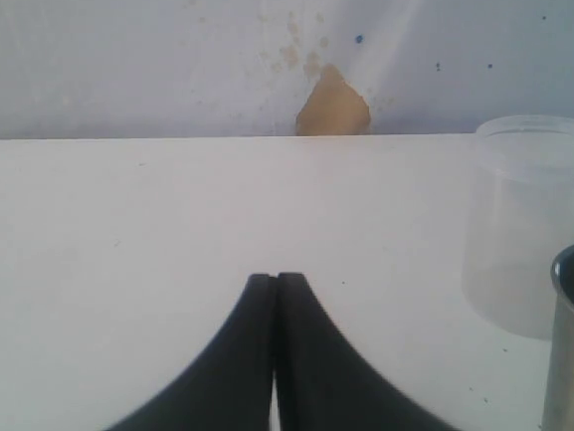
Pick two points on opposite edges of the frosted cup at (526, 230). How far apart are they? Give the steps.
True size ≈ 16.6 cm
Endpoints: (518, 333), (536, 115)
Size in pixels = sqrt((536 - 518)^2 + (333 - 115)^2) = 219 px
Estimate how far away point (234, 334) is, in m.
0.085
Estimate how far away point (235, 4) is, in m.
0.677
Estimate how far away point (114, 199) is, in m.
0.574
